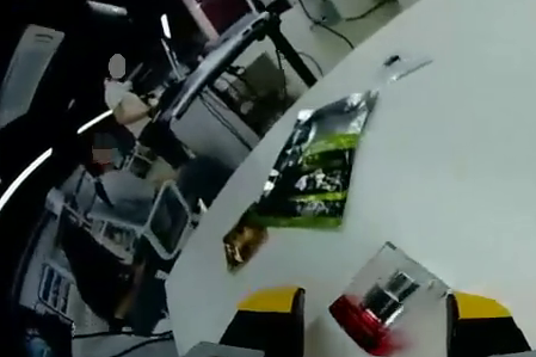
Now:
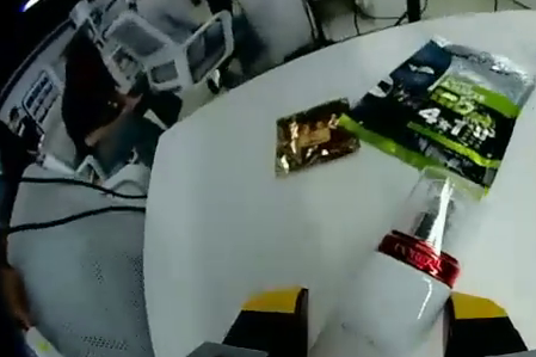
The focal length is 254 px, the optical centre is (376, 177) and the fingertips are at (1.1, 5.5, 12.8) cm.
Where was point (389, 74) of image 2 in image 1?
[273, 167]
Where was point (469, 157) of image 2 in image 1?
[329, 198]
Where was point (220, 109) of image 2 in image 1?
[193, 245]
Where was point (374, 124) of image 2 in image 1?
[271, 211]
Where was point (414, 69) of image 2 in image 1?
[289, 152]
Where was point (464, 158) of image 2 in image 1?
[327, 201]
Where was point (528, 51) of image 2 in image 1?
[376, 71]
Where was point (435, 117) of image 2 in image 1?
[304, 182]
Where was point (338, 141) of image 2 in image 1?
[257, 233]
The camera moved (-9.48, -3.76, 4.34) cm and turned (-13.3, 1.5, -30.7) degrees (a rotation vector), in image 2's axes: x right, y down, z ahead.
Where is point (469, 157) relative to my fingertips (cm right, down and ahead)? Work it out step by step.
Match in image 1: (329, 198)
Lens distortion: small
Corrected for the turn = (329, 198) rotated by (13.3, -1.5, 30.7) degrees = (333, 112)
Parallax in x = 333 - 469 = -136 px
Pixels from centre = 333 - 376 = -43 px
Depth = (focal length · move right - pixels from centre · move ahead) / parallax = (254 · (-9.48) - (-43) · 4.34) / (-136) = (-2407.92 - (-186.62)) / (-136) = -2221.3 / (-136) = 16.3 cm
Right of the camera ≈ 6.3 cm
Down from the camera ≈ -1.4 cm
From the fingertips = (right, down, depth) - fingertips = (6.3, -1.4, 16.3) - (1.1, 5.5, 12.8) = (5.2, -6.9, 3.5) cm
Between the fingers? no
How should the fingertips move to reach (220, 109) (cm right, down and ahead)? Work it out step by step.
Match in image 1: (193, 245)
Lens distortion: too large to triangulate
Estimated depth ≈ 22.3 cm
Right of the camera ≈ -16.4 cm
Down from the camera ≈ -7.2 cm
From the fingertips = (right, down, depth) - fingertips = (-16.4, -7.2, 22.3) - (1.1, 5.5, 12.8) = (-17.5, -12.7, 9.5) cm
Between the fingers? no
